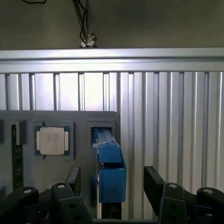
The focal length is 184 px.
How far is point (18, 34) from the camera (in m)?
1.101
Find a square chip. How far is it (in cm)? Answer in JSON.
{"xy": [53, 140], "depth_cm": 27.5}
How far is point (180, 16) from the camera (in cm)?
107.9
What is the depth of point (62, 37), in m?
1.096
